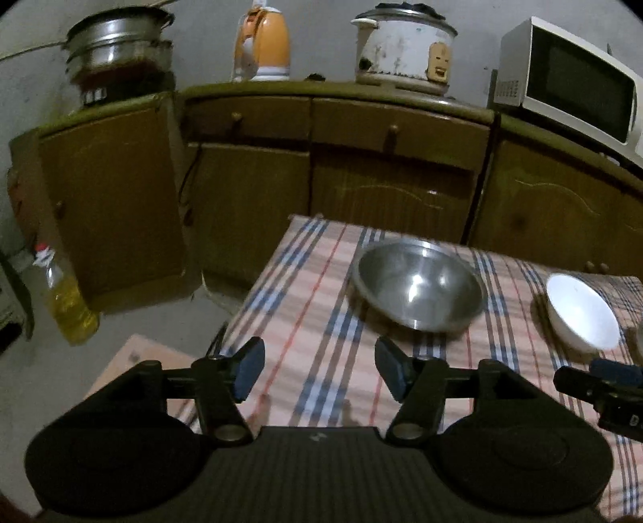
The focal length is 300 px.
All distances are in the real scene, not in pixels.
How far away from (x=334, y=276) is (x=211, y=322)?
0.66m

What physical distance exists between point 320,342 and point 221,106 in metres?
0.62

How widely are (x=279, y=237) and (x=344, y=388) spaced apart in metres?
0.56

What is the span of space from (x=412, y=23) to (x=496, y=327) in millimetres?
687

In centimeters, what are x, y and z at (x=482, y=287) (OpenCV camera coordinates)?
(20.1, 1.6, 33.7)

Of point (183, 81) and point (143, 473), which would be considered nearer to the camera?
point (143, 473)

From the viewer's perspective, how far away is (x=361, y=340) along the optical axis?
324 mm

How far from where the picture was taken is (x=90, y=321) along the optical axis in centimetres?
78.1

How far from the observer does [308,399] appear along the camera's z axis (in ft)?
0.85

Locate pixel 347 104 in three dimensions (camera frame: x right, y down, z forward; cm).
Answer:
(5.4, -34.2, 53.7)

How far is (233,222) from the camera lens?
807mm

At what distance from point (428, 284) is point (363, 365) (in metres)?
0.15

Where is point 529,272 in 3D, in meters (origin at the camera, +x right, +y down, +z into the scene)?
(0.382, -0.004, 0.453)

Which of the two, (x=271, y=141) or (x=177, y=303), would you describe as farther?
(x=177, y=303)

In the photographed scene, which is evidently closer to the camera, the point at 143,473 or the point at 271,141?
the point at 143,473

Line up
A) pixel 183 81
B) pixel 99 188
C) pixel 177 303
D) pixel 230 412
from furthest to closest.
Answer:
pixel 183 81 → pixel 177 303 → pixel 99 188 → pixel 230 412

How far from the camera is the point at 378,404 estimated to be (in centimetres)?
26.2

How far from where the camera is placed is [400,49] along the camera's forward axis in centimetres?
55.4

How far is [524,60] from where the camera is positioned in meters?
0.44

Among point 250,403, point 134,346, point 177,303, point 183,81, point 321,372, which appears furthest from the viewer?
point 183,81

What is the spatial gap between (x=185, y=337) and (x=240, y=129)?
63.8 cm

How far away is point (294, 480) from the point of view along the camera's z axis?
4.6 centimetres

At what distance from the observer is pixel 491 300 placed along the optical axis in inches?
15.21
